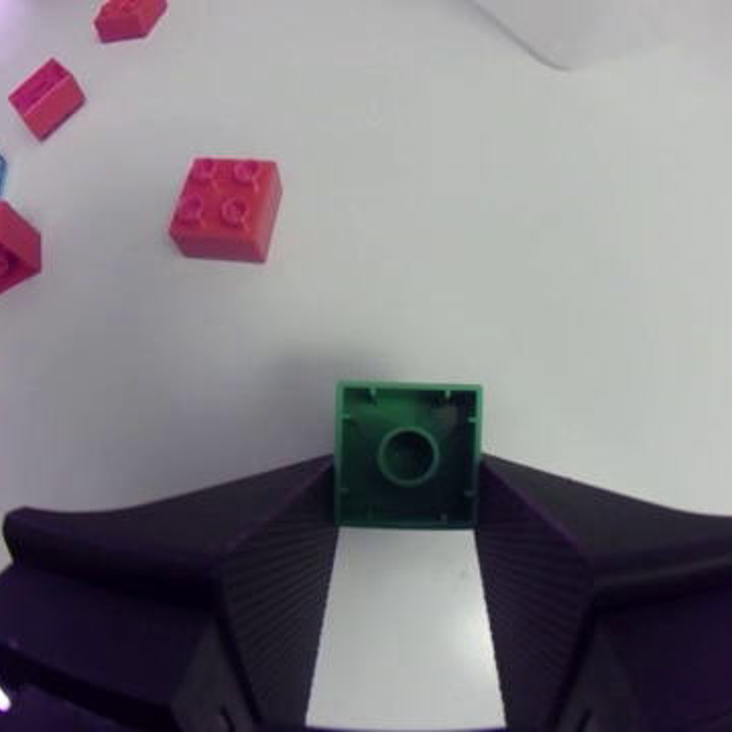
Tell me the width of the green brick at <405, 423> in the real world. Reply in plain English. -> The real-world width of the green brick at <405, 423> is close to 0.031 meters.
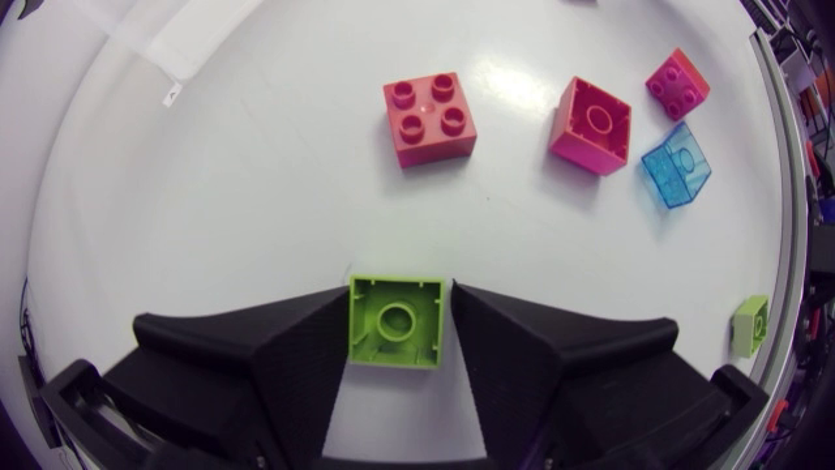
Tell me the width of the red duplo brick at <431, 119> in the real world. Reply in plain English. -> The real-world width of the red duplo brick at <431, 119> is close to 0.030 meters.
